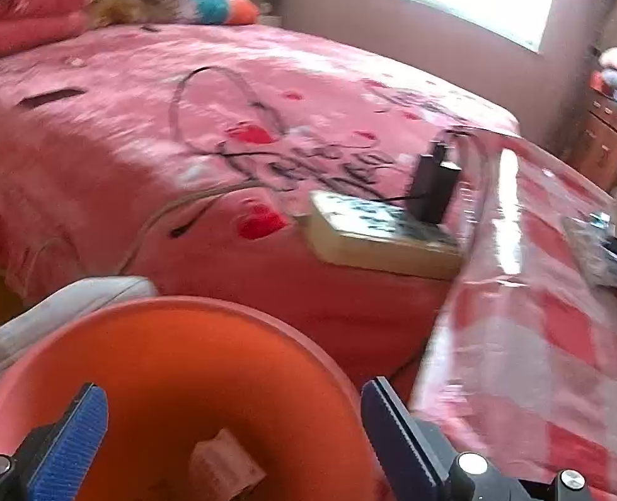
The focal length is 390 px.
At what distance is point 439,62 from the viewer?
241.1 cm

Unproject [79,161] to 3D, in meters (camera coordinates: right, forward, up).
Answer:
(-0.300, 0.444, 0.128)

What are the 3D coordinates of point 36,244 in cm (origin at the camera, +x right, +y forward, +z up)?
(-41.0, 48.4, 1.8)

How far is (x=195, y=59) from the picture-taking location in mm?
920

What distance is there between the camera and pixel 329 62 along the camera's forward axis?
1175mm

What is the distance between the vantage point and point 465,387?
167 mm

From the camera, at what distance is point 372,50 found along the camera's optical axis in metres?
2.568

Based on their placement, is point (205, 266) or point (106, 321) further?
point (205, 266)

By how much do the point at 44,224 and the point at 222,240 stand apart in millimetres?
306

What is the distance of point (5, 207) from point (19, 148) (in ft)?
0.387

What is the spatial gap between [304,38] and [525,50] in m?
1.611

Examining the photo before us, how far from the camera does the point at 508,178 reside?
37.8 centimetres

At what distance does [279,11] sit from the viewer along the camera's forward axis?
103.94 inches

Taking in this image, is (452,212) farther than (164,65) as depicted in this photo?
No

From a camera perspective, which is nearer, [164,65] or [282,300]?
[282,300]

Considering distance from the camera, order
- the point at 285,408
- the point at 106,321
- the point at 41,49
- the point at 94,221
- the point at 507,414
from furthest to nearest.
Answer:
the point at 41,49 → the point at 94,221 → the point at 285,408 → the point at 106,321 → the point at 507,414

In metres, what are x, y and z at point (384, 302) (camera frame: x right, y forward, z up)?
(0.067, 0.331, -0.044)

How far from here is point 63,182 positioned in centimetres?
43.7

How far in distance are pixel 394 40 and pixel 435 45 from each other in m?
0.300

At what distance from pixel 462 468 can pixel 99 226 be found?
44.5cm

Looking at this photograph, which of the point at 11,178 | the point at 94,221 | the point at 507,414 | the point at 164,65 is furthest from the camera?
the point at 164,65

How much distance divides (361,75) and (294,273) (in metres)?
0.938

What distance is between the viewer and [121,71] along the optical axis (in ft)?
2.569
